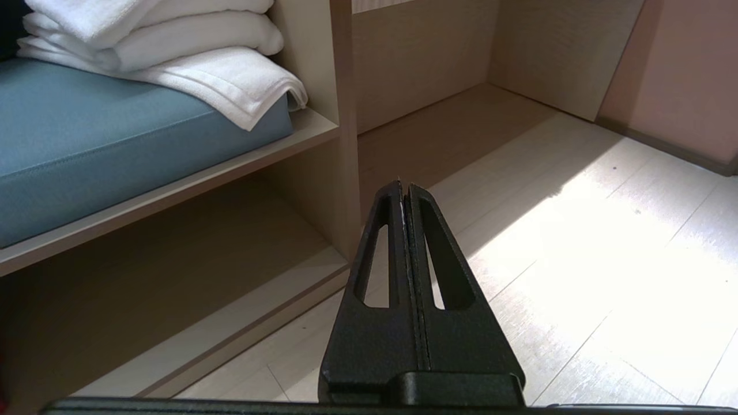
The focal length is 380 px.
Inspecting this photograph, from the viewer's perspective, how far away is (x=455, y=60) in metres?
1.555

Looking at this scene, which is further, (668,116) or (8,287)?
(668,116)

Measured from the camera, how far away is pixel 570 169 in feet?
4.160

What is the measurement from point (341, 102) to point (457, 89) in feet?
3.914

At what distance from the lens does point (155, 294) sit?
0.806 meters

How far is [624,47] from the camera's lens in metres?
1.292

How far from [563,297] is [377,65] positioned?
93.9 cm

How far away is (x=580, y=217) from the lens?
1.096 metres

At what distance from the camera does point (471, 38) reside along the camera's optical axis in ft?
5.095

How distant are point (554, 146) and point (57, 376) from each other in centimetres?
152.6

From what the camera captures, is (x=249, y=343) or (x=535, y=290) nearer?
(x=249, y=343)

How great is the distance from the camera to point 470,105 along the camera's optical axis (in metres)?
1.600

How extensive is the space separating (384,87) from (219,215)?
2.500 ft

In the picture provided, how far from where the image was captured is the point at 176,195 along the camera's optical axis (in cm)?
51.3

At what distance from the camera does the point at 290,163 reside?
2.896 ft

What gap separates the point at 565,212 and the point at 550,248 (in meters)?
0.170

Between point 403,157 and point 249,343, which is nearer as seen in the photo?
point 249,343

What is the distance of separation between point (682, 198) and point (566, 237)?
1.474ft

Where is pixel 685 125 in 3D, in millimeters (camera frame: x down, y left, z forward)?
(-287, -1073, 1263)

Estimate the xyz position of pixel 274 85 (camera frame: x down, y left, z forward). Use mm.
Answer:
(-186, 143, 555)

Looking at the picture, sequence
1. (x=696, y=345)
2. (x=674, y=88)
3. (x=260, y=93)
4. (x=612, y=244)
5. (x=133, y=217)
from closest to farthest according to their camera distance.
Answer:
(x=133, y=217)
(x=260, y=93)
(x=696, y=345)
(x=612, y=244)
(x=674, y=88)

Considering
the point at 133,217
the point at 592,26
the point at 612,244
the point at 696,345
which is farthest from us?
the point at 592,26

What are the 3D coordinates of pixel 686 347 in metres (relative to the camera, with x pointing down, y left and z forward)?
(0.293, -0.671, 0.787)
